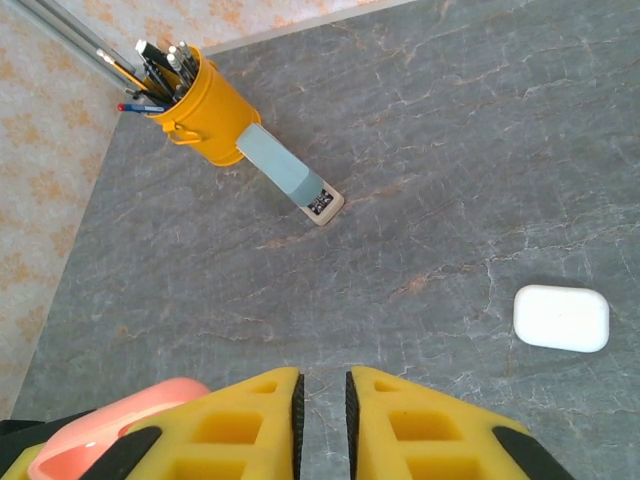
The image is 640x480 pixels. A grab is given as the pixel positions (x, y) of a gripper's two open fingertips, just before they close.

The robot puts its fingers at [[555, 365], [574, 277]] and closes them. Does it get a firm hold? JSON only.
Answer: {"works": true}

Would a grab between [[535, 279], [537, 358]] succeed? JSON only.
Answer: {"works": true}

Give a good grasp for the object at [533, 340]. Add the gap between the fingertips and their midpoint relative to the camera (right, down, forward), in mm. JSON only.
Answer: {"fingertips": [[557, 364], [559, 276]], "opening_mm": 65, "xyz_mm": [174, 61, 288]}

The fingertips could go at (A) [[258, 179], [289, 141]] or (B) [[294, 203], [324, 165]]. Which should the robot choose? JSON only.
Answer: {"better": "A", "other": "off_balance"}

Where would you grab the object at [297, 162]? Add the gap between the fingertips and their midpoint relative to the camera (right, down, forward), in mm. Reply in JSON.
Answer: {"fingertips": [[265, 186], [298, 148]], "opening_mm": 54, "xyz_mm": [-45, -75, 423]}

